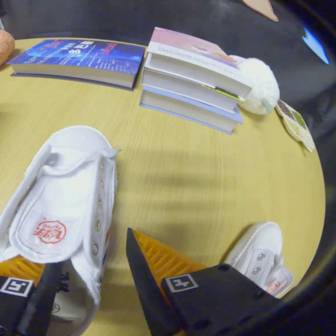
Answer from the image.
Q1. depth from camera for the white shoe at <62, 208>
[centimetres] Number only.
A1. 11.3

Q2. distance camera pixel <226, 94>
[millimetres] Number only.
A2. 251

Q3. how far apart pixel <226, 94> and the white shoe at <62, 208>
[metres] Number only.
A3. 0.269

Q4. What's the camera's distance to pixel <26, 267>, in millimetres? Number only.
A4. 67

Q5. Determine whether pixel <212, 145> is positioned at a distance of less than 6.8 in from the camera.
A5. No

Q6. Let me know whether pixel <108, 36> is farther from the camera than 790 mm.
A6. No

